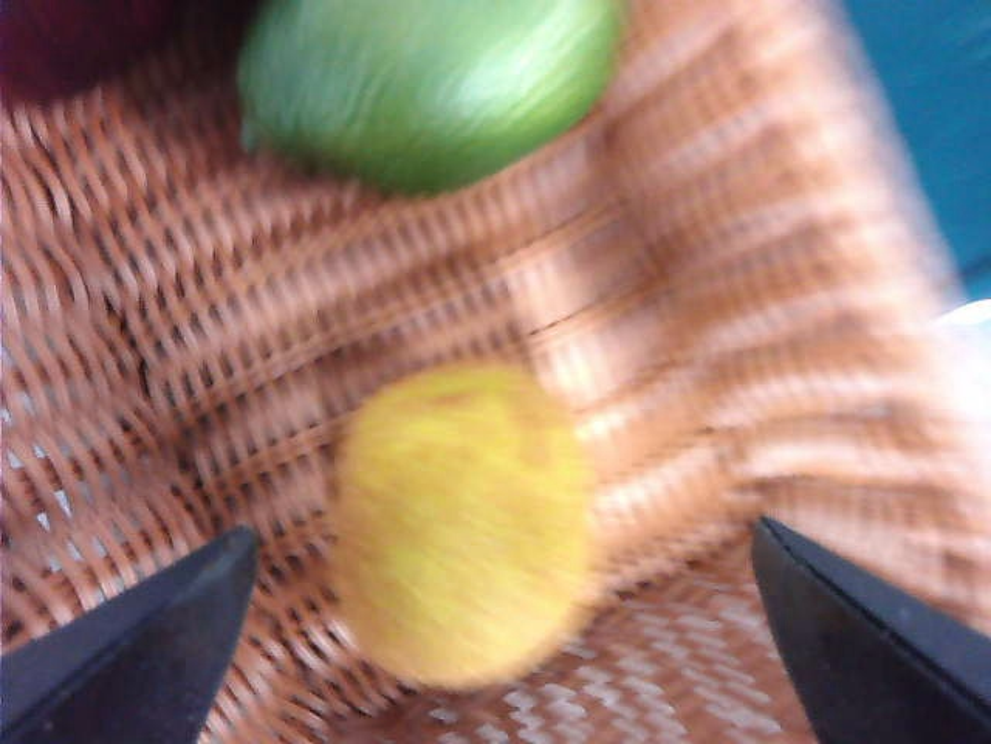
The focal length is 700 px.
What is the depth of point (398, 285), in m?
0.18
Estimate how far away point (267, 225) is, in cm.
17.9
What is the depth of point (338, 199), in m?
0.18
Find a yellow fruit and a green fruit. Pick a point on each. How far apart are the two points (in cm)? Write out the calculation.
Yellow fruit: at (460, 526), depth ≈ 13.6 cm
Green fruit: at (418, 87), depth ≈ 13.6 cm
Offset across the image ≈ 8.5 cm
Depth offset = 13.6 - 13.6 = 0.0 cm
Total distance = √(offset across the image² + depth offset²) = √(8.5² + 0.0²) = 8.5 cm
